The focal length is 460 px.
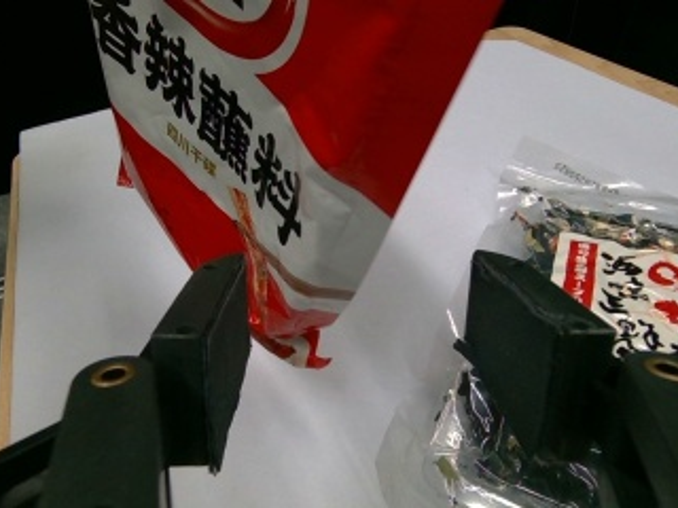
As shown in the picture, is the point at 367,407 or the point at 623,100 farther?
the point at 623,100

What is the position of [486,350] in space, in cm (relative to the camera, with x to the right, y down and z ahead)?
(2.9, 1.9, 9.3)

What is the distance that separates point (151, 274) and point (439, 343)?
168 mm

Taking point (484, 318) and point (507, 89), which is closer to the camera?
point (484, 318)

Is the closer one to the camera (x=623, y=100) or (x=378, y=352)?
(x=378, y=352)

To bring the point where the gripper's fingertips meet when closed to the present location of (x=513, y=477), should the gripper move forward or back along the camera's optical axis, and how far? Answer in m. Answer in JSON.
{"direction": "forward", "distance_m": 0.056}

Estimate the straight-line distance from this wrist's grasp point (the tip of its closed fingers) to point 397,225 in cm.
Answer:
18.4

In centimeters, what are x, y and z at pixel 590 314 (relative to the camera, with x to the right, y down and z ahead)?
(4.0, 1.0, 7.5)

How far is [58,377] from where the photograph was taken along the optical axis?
0.716 ft

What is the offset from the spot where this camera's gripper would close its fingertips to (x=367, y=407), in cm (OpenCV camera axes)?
(0.8, 6.1, 9.1)

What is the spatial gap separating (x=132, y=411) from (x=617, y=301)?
227mm

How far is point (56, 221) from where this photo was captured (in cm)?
30.6

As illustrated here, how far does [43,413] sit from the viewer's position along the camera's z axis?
0.673ft

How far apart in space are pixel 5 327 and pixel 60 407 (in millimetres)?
75

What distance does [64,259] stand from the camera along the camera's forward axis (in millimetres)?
279

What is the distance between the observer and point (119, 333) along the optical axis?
237 millimetres

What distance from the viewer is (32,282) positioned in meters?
0.266

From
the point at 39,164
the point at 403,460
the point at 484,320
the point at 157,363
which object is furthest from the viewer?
the point at 39,164

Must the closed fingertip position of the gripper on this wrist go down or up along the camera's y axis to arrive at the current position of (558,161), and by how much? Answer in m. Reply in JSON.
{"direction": "up", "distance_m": 0.070}

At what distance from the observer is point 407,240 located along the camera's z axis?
0.923 ft

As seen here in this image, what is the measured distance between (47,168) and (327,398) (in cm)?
30.1

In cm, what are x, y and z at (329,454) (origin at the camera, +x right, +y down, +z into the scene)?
(-0.4, 8.3, 18.9)

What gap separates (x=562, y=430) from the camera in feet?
0.244

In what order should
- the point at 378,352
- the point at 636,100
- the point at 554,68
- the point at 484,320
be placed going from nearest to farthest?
the point at 484,320 < the point at 378,352 < the point at 636,100 < the point at 554,68

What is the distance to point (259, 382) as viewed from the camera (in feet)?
0.703

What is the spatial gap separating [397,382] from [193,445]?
153 millimetres

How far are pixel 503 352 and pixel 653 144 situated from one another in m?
0.343
